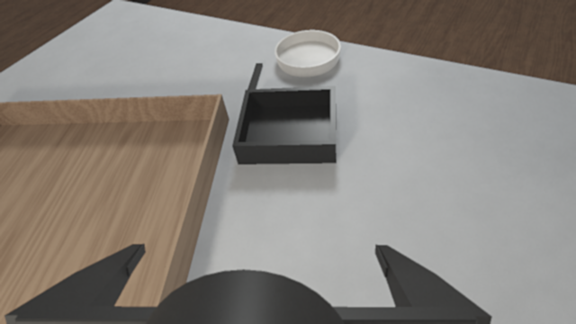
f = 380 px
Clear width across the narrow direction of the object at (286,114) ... 0.07 metres
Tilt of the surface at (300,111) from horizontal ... 1 degree
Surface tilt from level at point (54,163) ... 0 degrees
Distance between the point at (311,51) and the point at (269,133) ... 0.15 metres
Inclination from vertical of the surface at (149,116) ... 1 degree
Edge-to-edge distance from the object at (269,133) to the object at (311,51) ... 0.05 metres
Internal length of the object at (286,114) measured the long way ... 0.08 metres
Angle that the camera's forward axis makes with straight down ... 42 degrees
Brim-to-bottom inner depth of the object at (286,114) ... 0.02 metres
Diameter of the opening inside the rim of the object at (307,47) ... 0.08 metres
